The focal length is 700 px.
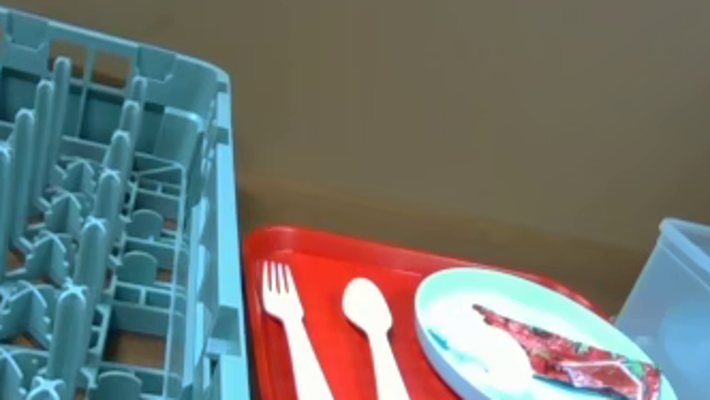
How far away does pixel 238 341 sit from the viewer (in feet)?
0.781

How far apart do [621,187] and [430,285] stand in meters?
0.334

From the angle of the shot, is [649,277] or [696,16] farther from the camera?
[696,16]

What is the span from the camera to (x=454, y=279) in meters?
0.521

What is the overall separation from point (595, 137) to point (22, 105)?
1.702ft

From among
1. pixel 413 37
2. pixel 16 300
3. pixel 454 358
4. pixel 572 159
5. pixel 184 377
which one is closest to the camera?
pixel 184 377

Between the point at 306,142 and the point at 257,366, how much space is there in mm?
309

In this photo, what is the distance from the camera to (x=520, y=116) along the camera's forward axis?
67.3 centimetres

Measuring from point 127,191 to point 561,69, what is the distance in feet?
1.326

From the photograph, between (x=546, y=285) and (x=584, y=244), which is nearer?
(x=546, y=285)

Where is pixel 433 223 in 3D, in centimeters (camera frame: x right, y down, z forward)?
(7.2, 2.3, 66.3)

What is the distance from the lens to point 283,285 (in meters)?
0.452

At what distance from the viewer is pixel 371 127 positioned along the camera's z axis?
644 mm

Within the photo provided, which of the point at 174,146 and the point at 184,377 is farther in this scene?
the point at 174,146

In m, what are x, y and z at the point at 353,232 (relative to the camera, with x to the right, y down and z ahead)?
(-0.002, 0.028, 0.587)

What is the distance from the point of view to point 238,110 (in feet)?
1.996

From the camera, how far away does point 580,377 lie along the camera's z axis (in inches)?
18.37

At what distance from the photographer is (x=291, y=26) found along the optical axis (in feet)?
1.925

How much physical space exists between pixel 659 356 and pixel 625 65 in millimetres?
283

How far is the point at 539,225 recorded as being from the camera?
736mm

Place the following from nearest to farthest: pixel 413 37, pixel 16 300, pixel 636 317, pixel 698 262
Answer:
pixel 16 300
pixel 698 262
pixel 636 317
pixel 413 37

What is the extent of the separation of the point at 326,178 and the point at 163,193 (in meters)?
0.191

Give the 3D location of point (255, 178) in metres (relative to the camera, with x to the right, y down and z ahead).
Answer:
(-0.090, -0.018, 0.618)
